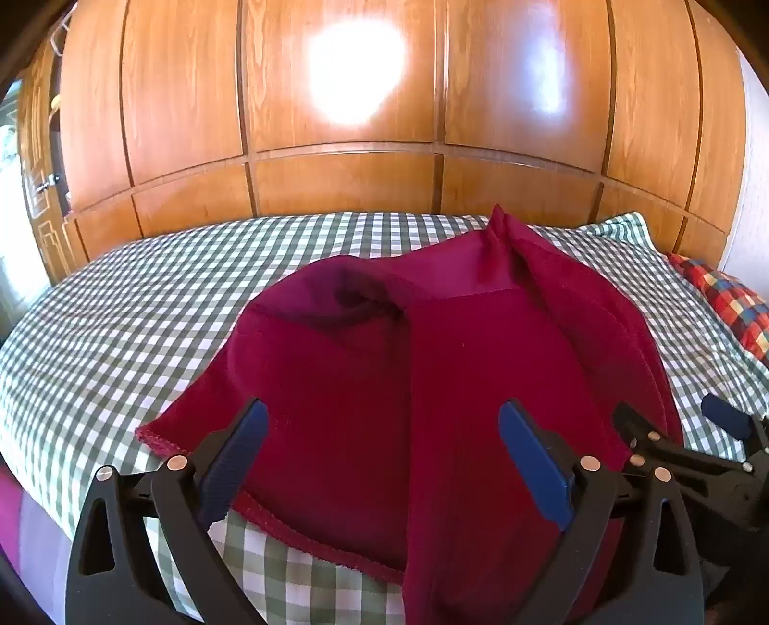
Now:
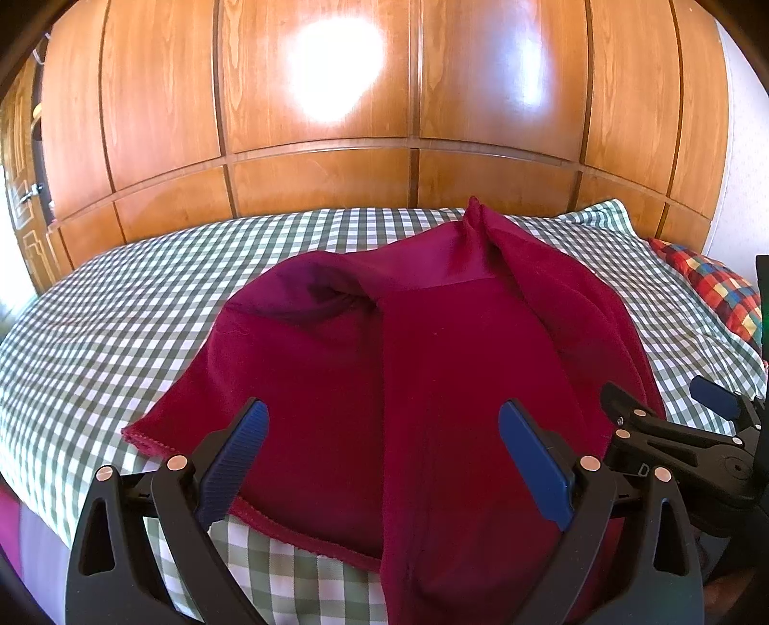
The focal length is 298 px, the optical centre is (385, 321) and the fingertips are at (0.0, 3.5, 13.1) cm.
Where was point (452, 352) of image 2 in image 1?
[478, 364]
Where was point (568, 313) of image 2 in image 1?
[591, 327]
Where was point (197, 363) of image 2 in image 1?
[216, 364]
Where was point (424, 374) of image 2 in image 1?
[450, 386]
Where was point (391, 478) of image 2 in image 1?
[416, 490]
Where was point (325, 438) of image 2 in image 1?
[348, 447]
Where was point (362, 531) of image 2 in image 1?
[386, 543]
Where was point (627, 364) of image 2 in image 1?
[648, 380]
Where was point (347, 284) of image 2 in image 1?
[374, 290]
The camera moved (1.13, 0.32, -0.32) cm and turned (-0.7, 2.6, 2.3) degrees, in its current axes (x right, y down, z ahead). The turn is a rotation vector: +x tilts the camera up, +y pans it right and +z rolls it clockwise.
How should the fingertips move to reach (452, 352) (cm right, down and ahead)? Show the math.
Match in image 1: (478, 364)
Lens distortion: too large to triangulate
Estimated depth ≈ 23.3 cm
Right of the camera ≈ 5.4 cm
Down from the camera ≈ 2.5 cm
Offset = (right, down, depth) - fingertips = (5.4, 2.5, 23.3) - (0.0, 3.5, 13.1) = (5.4, -1.0, 10.2) cm
Is that point where the fingertips would close? no
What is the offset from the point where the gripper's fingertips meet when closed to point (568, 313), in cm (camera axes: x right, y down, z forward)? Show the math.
Match in image 1: (591, 327)
Lens distortion: too large to triangulate
Estimated depth ≈ 25.6 cm
Right of the camera ≈ 18.3 cm
Down from the camera ≈ -0.9 cm
Offset = (right, down, depth) - fingertips = (18.3, -0.9, 25.6) - (0.0, 3.5, 13.1) = (18.3, -4.4, 12.5) cm
Is that point where the fingertips would close? no
